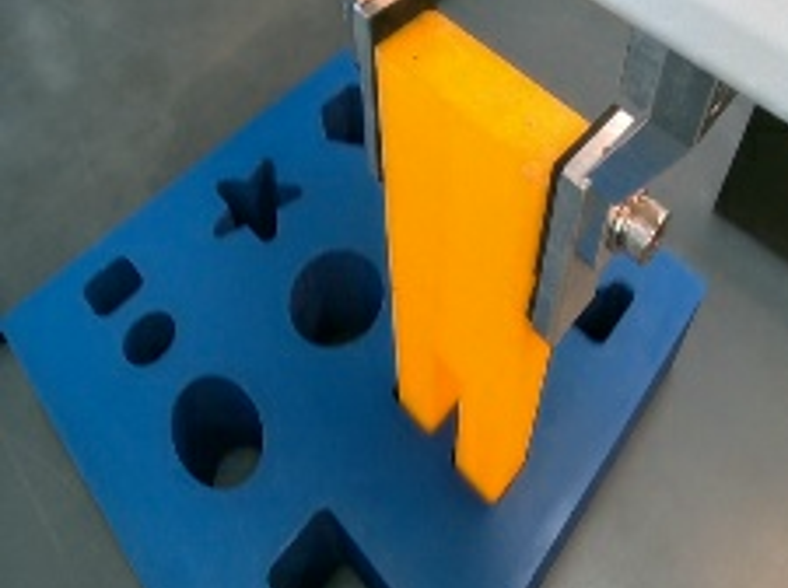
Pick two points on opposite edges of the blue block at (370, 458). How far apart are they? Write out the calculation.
True size ≈ 23.6 cm
Edge pixels: (65, 273), (544, 564)
Size in pixels = √((544 - 65)² + (564 - 273)²) = 560 px
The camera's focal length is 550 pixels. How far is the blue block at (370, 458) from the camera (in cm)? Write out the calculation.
Distance from the camera = focal length × true size / size in pixels = 550 × 23.6 / 560 = 23.2 cm
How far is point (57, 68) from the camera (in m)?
0.312
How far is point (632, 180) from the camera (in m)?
0.102
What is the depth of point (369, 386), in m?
0.227
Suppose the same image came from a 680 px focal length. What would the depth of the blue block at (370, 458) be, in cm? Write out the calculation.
Distance from the camera = focal length × true size / size in pixels = 680 × 23.6 / 560 = 28.7 cm
